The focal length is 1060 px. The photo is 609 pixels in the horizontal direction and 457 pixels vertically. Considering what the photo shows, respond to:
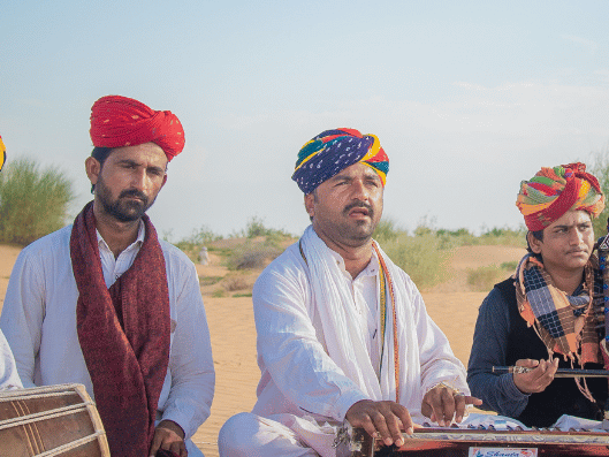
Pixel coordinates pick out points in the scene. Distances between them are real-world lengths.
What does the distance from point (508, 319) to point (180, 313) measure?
1475mm

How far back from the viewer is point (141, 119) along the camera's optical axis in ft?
14.7

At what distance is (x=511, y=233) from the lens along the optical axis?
101 feet

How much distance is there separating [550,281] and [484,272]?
13.4m

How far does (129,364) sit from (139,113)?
1.05 meters

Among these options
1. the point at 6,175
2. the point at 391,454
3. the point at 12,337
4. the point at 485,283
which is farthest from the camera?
the point at 6,175

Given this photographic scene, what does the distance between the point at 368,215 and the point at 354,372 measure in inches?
26.7

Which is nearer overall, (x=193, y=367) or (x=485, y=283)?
(x=193, y=367)

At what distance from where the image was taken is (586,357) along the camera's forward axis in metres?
4.64

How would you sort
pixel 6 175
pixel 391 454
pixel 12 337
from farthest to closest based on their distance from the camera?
pixel 6 175
pixel 12 337
pixel 391 454

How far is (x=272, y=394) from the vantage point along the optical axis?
4581 mm

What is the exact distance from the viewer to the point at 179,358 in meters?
4.57

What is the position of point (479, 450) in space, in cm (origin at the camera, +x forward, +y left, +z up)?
(367, -62, -78)

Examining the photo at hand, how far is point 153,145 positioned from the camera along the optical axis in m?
4.55

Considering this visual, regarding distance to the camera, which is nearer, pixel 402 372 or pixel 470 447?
pixel 470 447

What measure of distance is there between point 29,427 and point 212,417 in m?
4.82

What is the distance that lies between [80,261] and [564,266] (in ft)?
7.00

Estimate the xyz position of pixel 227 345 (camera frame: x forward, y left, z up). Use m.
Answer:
(11.90, 0.85, -1.31)

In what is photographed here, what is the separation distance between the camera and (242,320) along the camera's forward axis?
13436 millimetres

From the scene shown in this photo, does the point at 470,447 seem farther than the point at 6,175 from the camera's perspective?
No

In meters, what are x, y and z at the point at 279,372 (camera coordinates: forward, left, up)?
(4.22, 0.10, -0.57)

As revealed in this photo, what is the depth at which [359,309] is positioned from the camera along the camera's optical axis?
14.9ft

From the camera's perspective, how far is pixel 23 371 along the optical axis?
439cm
